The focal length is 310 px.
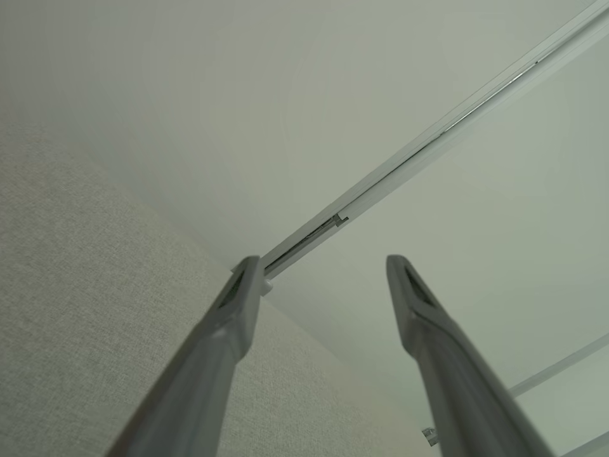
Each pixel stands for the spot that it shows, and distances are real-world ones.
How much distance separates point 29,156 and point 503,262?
39.75 inches

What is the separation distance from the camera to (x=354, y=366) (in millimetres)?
1008

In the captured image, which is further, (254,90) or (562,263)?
(562,263)

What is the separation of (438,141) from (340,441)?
62.9 cm

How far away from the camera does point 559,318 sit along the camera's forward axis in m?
0.955

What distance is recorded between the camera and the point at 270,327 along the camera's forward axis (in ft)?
1.433

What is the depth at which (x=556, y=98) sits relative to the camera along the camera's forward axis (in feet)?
2.159

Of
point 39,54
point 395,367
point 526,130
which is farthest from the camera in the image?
point 395,367

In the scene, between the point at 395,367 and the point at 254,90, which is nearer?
the point at 254,90

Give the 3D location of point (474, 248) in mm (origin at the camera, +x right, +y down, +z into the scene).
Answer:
(474, 55, 823)

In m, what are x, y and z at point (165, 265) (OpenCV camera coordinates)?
(-0.149, 0.040, 0.349)

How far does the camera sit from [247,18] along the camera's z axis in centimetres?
58.8

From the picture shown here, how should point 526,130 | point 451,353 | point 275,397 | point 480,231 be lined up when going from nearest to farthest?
point 451,353 → point 275,397 → point 526,130 → point 480,231

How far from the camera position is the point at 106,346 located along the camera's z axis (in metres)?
0.231

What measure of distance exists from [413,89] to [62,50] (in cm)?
67.8

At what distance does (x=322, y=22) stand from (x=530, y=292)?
37.30 inches

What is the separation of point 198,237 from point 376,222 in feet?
1.440

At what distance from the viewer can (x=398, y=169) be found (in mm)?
727

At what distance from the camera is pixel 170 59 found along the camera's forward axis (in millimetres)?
613

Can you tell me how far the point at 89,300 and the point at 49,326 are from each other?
0.122 ft

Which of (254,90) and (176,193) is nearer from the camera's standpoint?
(254,90)

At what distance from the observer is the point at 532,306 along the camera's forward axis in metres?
0.925

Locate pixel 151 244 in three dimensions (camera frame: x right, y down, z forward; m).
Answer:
(-0.167, 0.018, 0.355)
